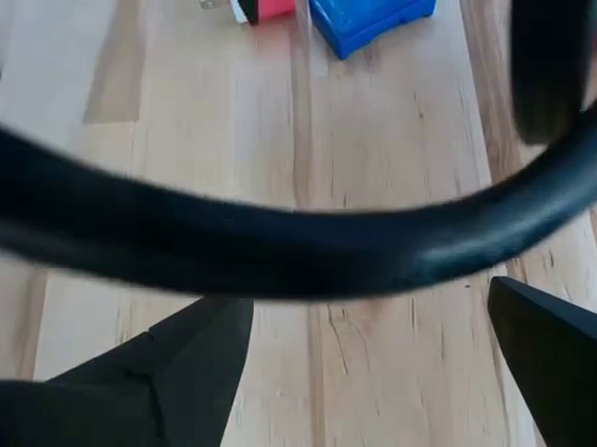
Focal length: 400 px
**Question:** Is the gripper going to be short of the small blue block even after moving 70 mm in the direction it points?
(A) No
(B) Yes
**Answer:** (B)

**Question:** In the image from the wrist camera, what shift lines the gripper up on the small blue block?
(A) left by 6 mm, down by 82 mm
(B) left by 6 mm, up by 82 mm
**Answer:** (B)

